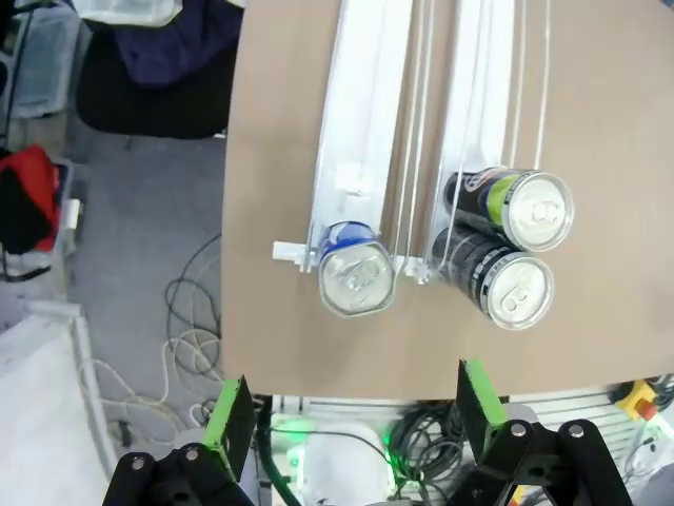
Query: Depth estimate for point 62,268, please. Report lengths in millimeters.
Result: 1254
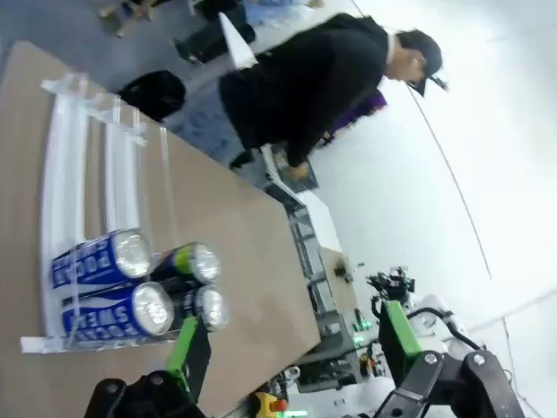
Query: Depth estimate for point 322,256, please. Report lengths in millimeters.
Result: 2997
